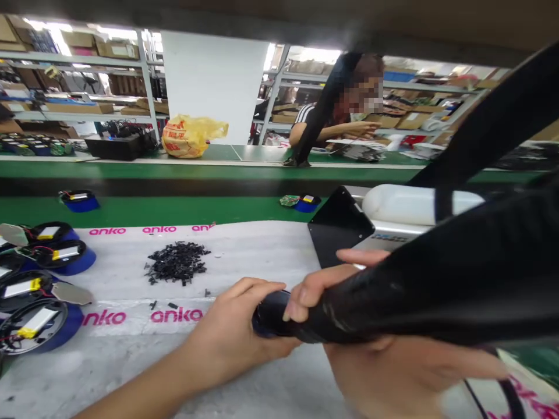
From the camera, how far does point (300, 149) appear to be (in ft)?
2.427

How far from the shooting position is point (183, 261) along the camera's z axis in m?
0.261

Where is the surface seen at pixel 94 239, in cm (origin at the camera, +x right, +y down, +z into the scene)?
(-32.5, 7.3, 24.3)

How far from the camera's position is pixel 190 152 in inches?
24.50

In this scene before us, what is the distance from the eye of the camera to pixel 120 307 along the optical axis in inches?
7.40

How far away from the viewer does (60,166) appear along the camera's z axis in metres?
0.418

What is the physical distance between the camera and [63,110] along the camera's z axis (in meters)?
1.032

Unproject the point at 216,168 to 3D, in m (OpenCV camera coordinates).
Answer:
(-0.244, -0.220, 0.684)

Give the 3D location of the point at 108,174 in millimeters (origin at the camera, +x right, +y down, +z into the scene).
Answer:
(-591, -166, 493)

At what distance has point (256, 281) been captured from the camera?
0.235m

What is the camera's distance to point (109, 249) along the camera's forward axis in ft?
0.775

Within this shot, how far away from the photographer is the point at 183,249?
278 millimetres

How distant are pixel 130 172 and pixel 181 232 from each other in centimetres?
47.2
